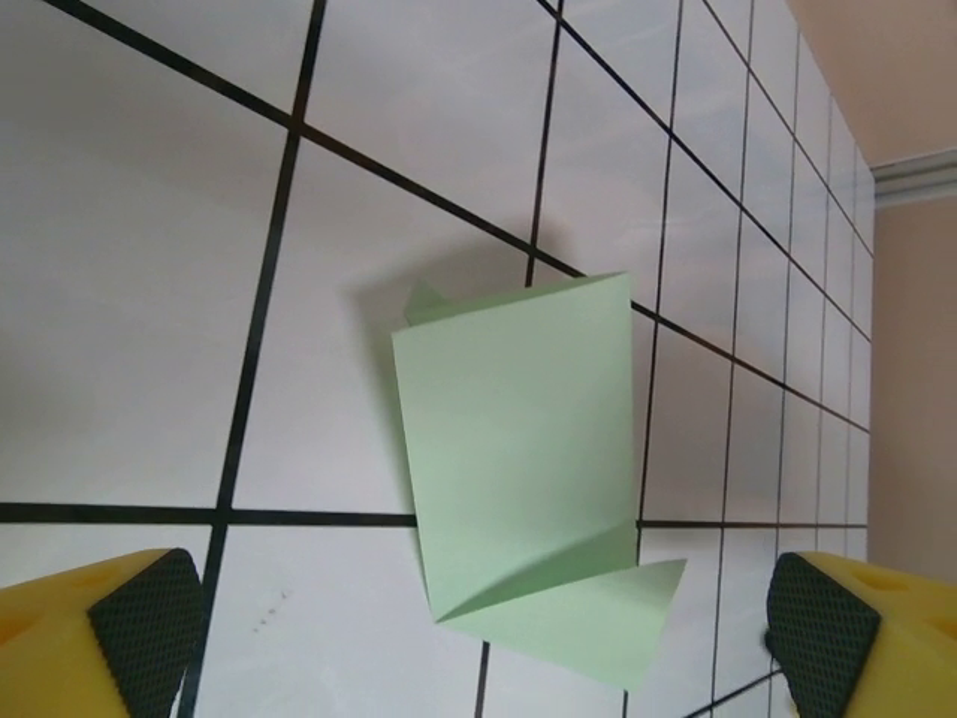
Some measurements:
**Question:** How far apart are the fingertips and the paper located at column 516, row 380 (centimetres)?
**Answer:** Roughly 9.7 centimetres

